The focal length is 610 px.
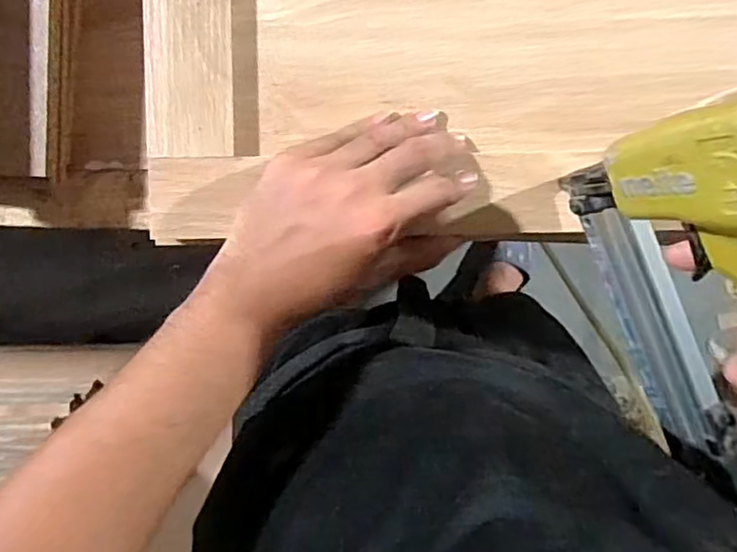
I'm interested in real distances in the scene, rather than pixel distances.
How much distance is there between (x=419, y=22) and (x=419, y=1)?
1.4cm

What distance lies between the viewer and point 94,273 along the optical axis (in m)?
1.607

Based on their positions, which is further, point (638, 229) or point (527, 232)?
point (527, 232)

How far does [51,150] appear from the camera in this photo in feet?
1.539

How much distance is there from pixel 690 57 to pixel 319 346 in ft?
1.128

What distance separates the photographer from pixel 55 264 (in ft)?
4.945

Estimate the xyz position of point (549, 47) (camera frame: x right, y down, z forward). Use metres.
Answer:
(0.119, -0.155, 0.411)

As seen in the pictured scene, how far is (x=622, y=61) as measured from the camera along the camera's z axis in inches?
16.48

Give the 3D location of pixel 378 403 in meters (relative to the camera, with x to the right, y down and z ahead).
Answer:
(0.003, 0.074, 0.393)

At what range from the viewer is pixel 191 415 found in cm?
33.9

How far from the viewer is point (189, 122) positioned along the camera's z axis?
379 millimetres

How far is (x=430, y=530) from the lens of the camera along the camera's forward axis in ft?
1.022

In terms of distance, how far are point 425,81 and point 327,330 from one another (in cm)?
23.7

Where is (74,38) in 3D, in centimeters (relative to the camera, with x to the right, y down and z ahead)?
(-25.5, -20.6, 48.0)

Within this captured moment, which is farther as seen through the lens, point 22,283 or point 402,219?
point 22,283

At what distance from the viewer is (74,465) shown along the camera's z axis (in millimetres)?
310

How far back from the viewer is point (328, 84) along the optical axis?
1.319 ft

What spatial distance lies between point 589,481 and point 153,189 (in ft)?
0.965

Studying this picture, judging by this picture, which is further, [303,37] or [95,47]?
[95,47]

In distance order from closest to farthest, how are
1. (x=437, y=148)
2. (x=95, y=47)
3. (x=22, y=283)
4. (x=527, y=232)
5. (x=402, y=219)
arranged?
1. (x=402, y=219)
2. (x=437, y=148)
3. (x=527, y=232)
4. (x=95, y=47)
5. (x=22, y=283)

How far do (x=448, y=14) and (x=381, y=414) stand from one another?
0.852 feet

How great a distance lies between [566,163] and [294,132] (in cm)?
18.2

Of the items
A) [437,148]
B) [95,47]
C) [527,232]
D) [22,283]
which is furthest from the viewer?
[22,283]
